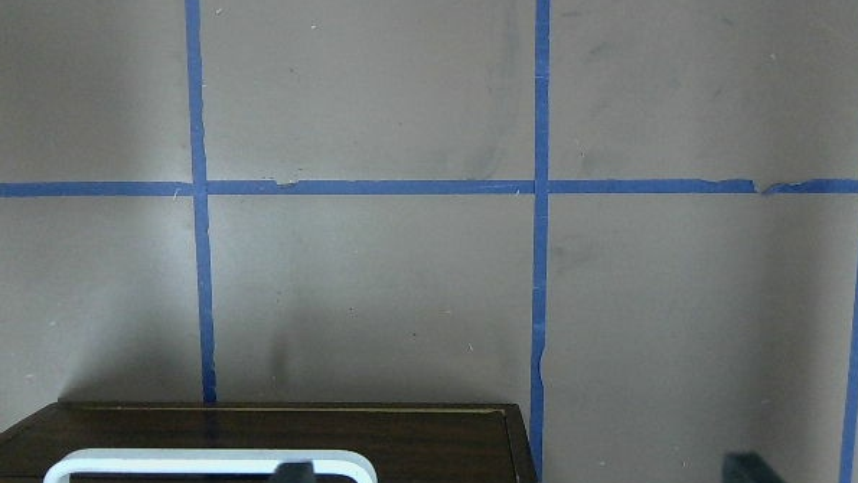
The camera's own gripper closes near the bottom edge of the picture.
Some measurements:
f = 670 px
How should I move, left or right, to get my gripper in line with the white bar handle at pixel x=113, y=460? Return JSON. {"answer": "left"}
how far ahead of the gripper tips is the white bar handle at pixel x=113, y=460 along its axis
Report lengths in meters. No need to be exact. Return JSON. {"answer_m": 0.18}
